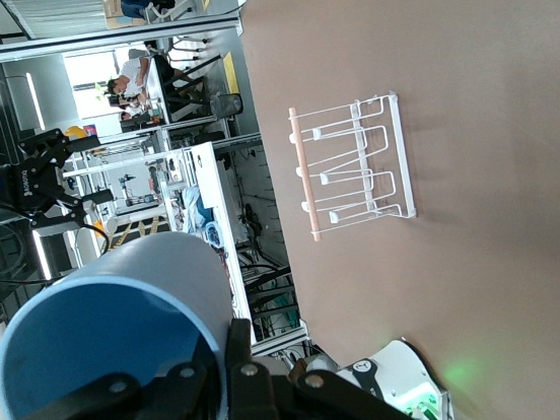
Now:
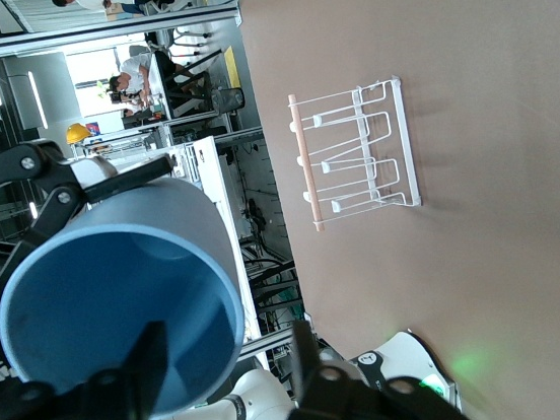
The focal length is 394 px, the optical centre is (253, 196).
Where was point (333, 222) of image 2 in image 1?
[330, 232]
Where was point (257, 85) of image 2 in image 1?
[256, 95]
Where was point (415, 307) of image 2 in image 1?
[409, 316]
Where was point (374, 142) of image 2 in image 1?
[372, 155]
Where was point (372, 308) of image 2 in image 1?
[367, 317]
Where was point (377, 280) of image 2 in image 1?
[373, 289]
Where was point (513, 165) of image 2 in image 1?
[505, 182]
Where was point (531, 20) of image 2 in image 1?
[522, 45]
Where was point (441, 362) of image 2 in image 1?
[434, 371]
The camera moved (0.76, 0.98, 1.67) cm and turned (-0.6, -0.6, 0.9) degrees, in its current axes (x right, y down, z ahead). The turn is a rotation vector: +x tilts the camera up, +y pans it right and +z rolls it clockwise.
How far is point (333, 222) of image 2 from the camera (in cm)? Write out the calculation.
Same point in image 1: (330, 232)
Lens distortion: small
With the camera's turn undone = (330, 232) rotated by (0.6, 0.6, -0.9) degrees = (335, 227)
Parallax in y = 227 - 222 = 5 px, too small to triangulate
Estimated depth ≈ 109.4 cm
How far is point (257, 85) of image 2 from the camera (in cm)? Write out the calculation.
Same point in image 1: (256, 95)
Lens distortion: small
With the camera's turn undone = (256, 95) rotated by (0.6, 0.6, -0.9) degrees = (259, 91)
Parallax in y = 91 - 85 = 6 px, too small to triangulate
Estimated depth ≈ 138.3 cm
